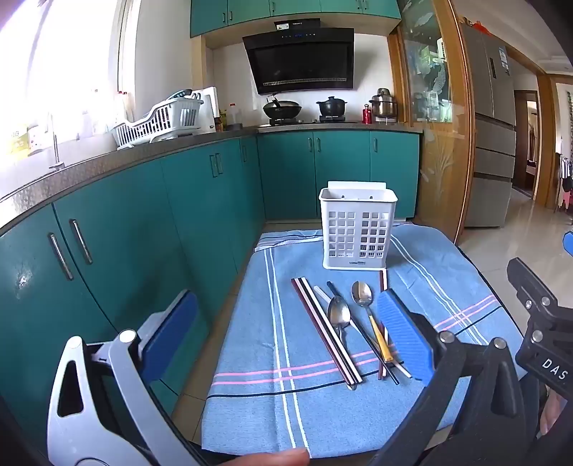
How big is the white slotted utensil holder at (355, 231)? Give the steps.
Actual size ≈ 18.5 cm
Edges: (356, 270), (358, 182)
Apparent size = √((358 − 356)² + (270 − 182)²) = 88 px
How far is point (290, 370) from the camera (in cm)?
25.2
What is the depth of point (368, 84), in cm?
166.6
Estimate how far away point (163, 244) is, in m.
0.58
